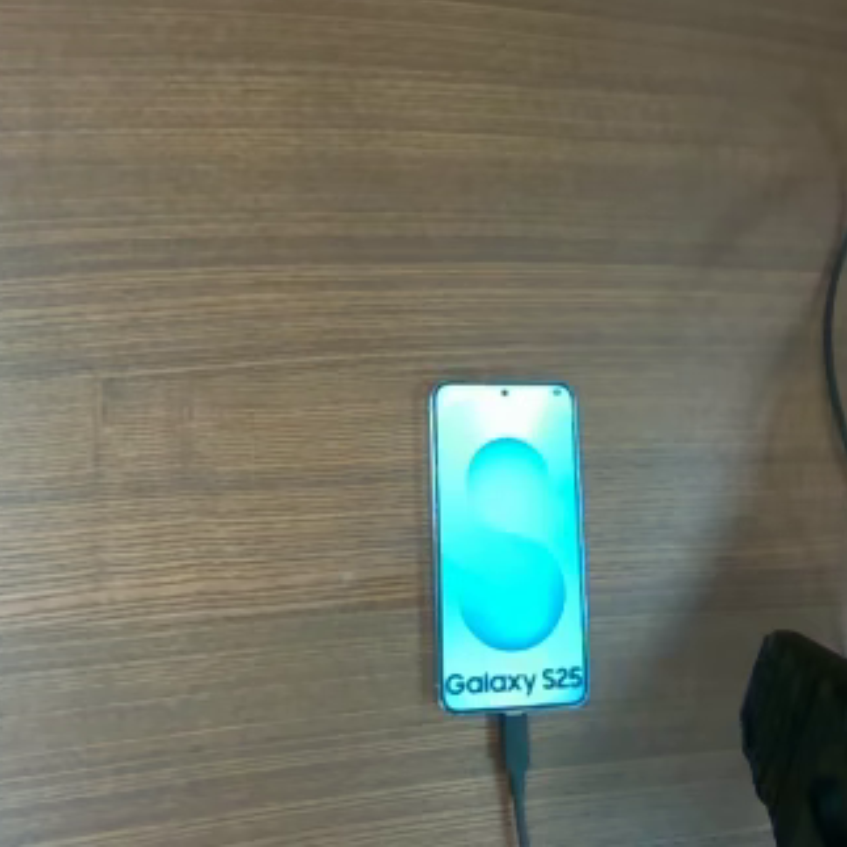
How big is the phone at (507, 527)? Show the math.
Real size ~ 14.4 cm
Edge pixels: (503, 387), (514, 709)
Size in pixels = sqrt((514 - 503)**2 + (709 - 387)**2) = 322 px
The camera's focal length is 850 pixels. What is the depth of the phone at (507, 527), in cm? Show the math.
Distance = focal length * real size / size in pixels = 850 * 14.4 / 322 = 38.0 cm
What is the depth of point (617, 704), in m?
0.393
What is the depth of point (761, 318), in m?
0.441
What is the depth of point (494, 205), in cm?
41.8
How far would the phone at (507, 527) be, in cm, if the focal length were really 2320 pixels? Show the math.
Distance = focal length * real size / size in pixels = 2320 * 14.4 / 322 = 103.8 cm
